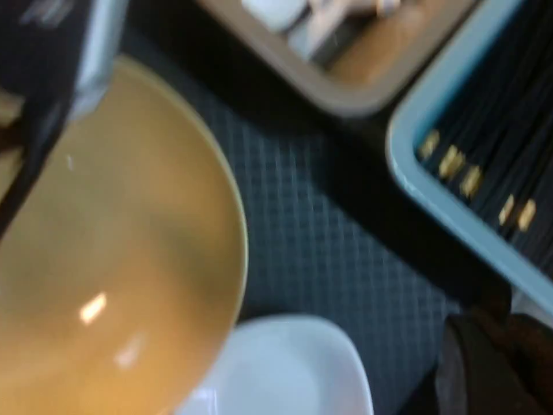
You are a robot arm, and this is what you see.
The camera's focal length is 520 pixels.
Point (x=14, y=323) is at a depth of 0.321 metres.
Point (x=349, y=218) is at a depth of 0.366 metres.
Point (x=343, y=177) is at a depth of 0.365 metres.
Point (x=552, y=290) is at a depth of 0.296 metres.
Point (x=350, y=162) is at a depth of 0.365 metres.
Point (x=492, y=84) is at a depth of 0.395 metres.
